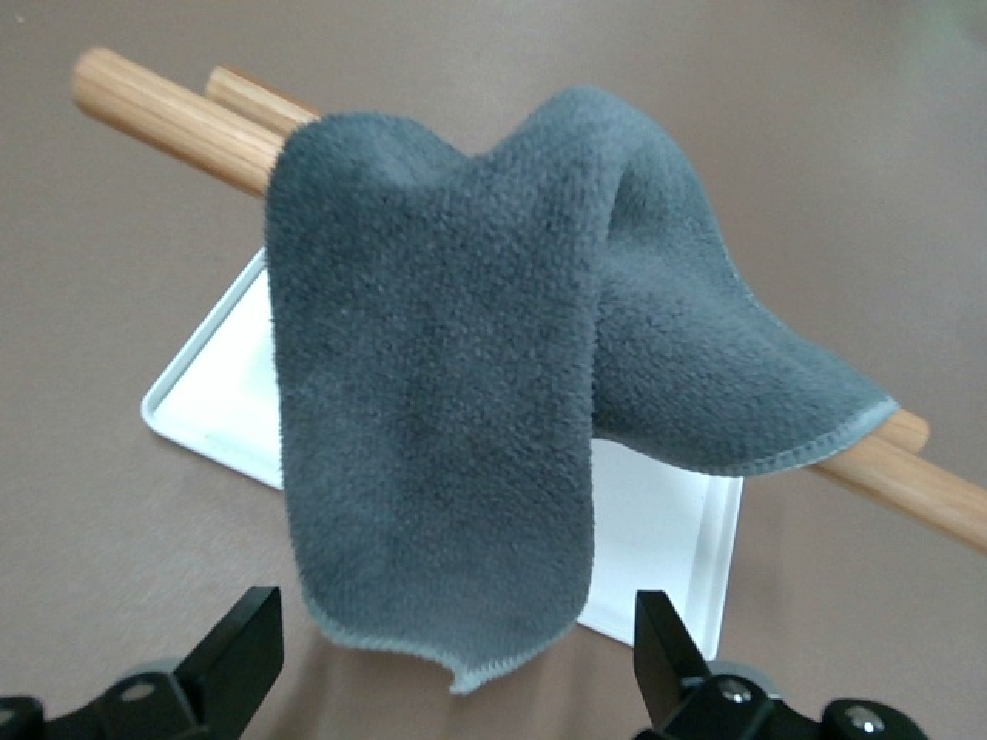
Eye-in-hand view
Input: 20cm forward along the gripper axis — would that still leave it short of the white tray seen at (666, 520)? (Y/N)
Output: N.
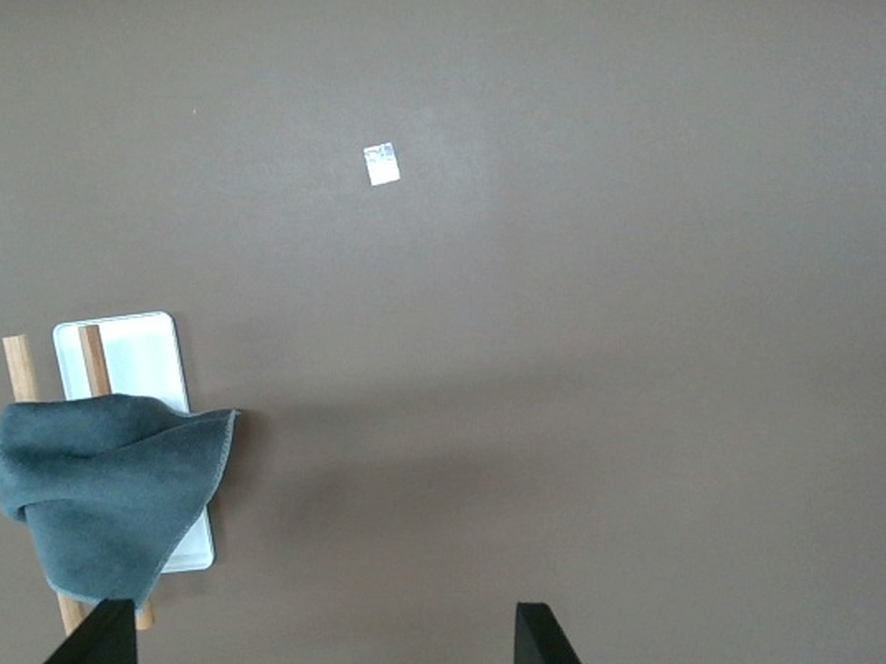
Input: 60cm forward along the gripper axis — would that still leave it short of the white tray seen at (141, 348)? (Y/N)
Output: N.
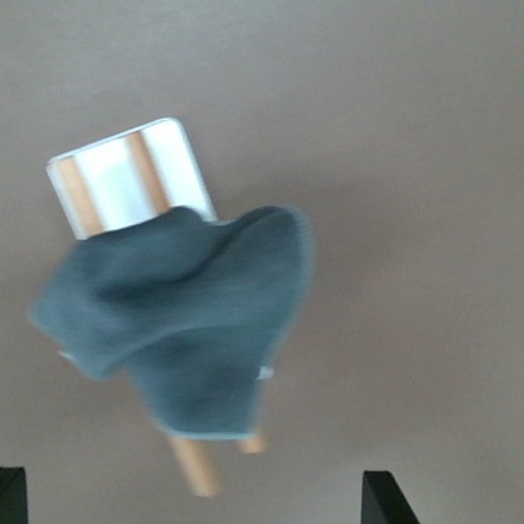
Input: 30cm forward along the gripper axis — would that still leave it short of the cloth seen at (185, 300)? (Y/N)
Output: N.
